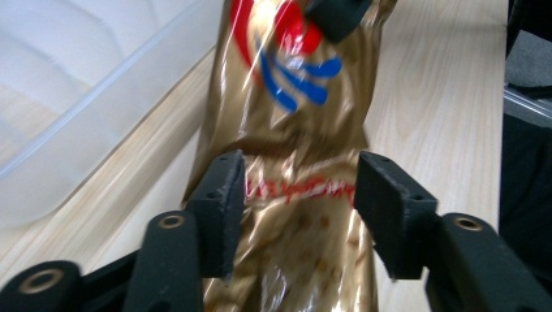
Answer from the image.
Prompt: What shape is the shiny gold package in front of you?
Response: It is a long, roughly rectangular shape.

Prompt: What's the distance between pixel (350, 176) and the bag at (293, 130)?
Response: About 35 millimetres.

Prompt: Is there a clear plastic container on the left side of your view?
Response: Yes, a clear plastic container is on the left.

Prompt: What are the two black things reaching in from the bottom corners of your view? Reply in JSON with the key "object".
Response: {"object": "gripper fingers"}

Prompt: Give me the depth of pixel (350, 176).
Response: About 131 millimetres.

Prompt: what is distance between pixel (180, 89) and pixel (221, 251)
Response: About 143 millimetres.

